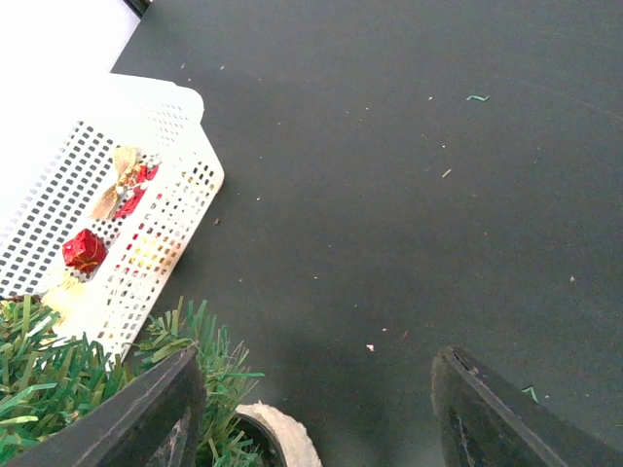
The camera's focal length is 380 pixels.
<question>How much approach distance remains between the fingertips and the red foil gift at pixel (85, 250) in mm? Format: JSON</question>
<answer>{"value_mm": 311}</answer>
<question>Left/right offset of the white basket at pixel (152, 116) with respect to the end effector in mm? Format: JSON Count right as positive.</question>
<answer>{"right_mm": -192}</answer>
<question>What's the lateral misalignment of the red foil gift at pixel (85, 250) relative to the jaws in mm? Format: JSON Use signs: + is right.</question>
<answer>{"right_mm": -268}</answer>
